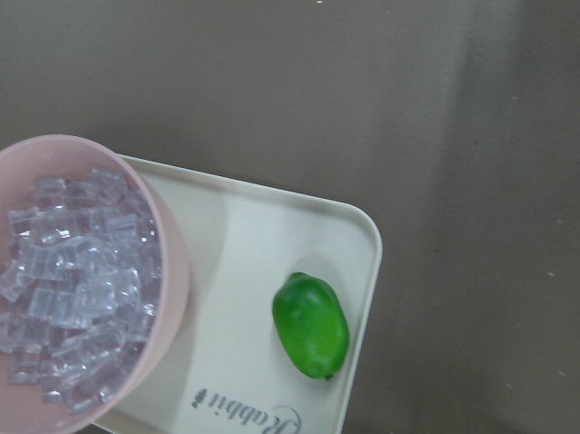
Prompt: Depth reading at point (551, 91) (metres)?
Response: 0.308 metres

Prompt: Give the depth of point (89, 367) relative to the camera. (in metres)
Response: 0.303 metres

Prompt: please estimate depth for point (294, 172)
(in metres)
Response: 0.350 metres

